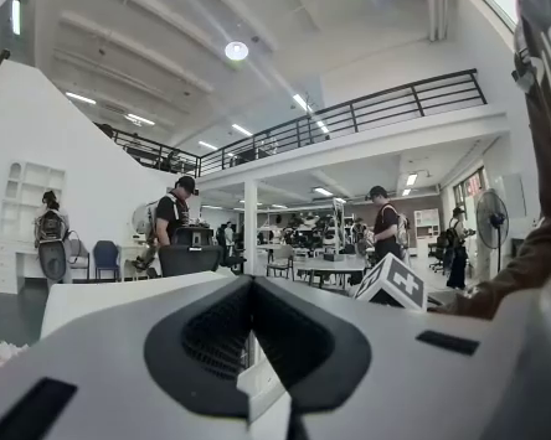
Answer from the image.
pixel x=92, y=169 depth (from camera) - 2.3m
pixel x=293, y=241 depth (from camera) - 4.1m
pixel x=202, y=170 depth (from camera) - 6.1m
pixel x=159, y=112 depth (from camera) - 5.5m
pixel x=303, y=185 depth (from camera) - 5.5m
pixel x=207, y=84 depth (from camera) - 4.6m
